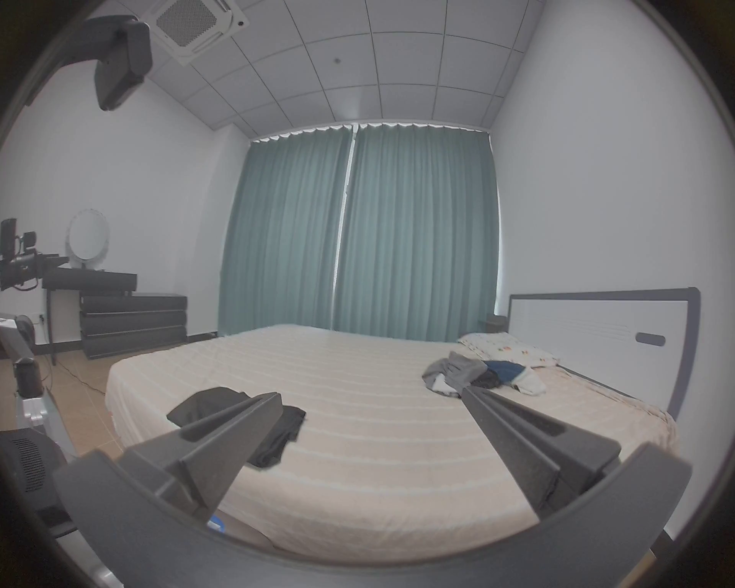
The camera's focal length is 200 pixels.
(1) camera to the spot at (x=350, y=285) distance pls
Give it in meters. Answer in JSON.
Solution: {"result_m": 2.049}
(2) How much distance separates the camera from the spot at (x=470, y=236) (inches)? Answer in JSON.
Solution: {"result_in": 73.7}
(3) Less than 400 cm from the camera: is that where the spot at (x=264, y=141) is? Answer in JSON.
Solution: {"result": true}
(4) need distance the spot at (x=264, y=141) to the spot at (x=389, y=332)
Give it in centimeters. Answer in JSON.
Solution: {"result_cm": 316.6}
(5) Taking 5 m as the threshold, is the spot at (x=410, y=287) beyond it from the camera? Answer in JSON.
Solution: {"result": false}
